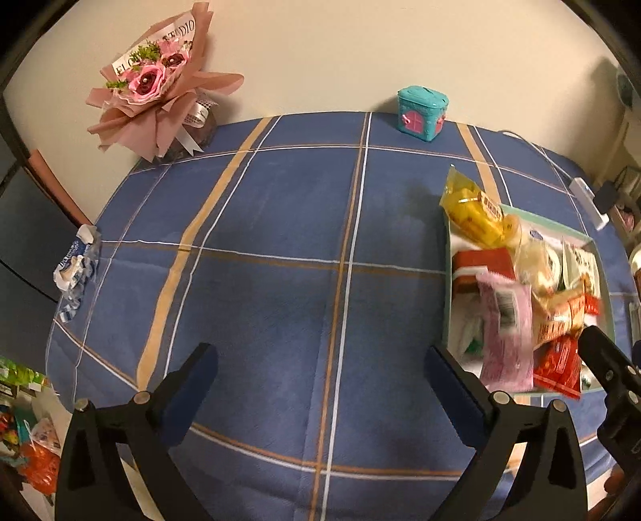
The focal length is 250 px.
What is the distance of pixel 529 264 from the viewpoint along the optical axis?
0.634 ft

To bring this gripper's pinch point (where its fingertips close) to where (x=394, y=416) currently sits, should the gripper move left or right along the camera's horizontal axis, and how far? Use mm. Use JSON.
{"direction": "right", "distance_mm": 69}

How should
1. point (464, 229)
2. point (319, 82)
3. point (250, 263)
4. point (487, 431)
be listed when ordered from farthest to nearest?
point (319, 82), point (250, 263), point (464, 229), point (487, 431)

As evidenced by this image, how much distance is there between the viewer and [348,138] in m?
0.394

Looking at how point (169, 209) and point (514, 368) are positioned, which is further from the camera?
point (169, 209)

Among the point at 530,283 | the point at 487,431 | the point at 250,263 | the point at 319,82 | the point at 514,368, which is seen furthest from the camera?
the point at 319,82

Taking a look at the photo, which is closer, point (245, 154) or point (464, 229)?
point (464, 229)

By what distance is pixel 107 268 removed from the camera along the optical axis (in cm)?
33.8

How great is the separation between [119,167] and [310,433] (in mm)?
831

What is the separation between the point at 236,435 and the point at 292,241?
0.230m

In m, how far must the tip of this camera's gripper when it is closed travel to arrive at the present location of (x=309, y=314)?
0.122

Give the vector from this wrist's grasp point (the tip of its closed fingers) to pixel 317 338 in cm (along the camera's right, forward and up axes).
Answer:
(-0.2, 10.8, -2.8)

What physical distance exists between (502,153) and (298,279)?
46.5 cm

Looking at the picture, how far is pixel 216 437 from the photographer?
0.198m

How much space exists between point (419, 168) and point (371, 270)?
20.1cm

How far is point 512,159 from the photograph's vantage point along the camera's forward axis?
1.093 feet

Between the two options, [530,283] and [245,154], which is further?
[245,154]

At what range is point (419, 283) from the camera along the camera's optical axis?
0.823 ft

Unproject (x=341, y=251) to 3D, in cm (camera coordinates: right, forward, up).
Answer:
(2.6, 28.3, 2.7)

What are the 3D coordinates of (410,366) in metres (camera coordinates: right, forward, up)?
(0.086, 0.212, -0.086)

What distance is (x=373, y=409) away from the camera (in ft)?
0.651

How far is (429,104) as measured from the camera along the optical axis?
306 mm

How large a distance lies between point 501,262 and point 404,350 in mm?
133

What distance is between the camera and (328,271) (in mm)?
273

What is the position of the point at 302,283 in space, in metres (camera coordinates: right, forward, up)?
(-0.018, 0.270, -0.009)

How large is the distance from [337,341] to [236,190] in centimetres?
28.4

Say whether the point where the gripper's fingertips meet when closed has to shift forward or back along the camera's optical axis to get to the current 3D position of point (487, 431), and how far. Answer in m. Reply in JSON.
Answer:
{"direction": "back", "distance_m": 0.078}
